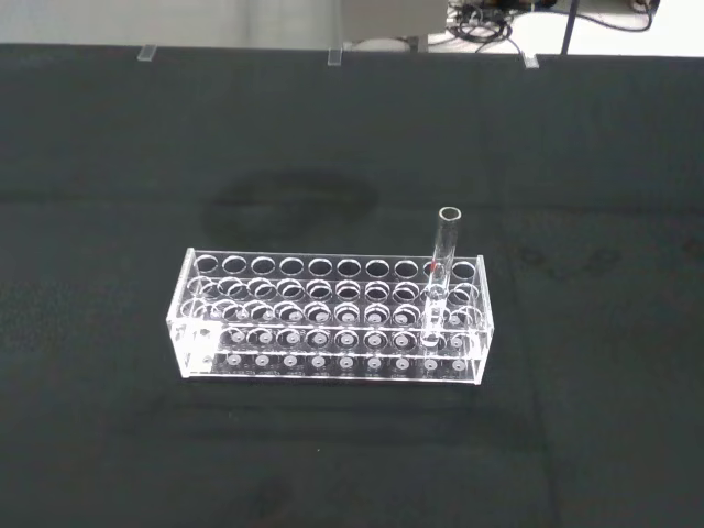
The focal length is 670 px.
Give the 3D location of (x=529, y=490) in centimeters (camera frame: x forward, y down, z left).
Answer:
(50.0, 16.6, -12.9)

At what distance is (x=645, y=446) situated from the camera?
529 millimetres

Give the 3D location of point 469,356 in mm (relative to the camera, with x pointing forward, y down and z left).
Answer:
(546, 75, -92)

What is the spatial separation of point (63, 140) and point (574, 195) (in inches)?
22.92

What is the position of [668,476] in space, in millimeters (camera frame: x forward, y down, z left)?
(512, 160, -236)

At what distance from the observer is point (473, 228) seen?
2.291 ft

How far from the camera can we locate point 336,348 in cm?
54.6

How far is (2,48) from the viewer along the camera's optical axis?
3.019 feet

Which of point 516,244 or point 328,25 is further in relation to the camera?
point 328,25

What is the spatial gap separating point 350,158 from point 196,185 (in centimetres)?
17.6

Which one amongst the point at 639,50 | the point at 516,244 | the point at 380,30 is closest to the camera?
the point at 516,244

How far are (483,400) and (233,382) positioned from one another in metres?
0.206

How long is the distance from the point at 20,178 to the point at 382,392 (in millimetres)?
467

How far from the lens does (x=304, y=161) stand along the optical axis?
77.0 cm

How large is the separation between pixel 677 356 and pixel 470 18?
222.6 centimetres

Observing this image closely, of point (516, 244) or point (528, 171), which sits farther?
point (528, 171)

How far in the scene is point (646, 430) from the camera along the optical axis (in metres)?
0.538

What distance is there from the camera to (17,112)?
2.680 feet

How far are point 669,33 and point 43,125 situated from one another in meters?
1.335

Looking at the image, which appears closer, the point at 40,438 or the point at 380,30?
the point at 40,438

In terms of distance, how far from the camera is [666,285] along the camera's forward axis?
0.649 m

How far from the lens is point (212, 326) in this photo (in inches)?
21.36

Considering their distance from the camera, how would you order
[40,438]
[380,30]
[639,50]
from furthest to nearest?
[639,50], [380,30], [40,438]
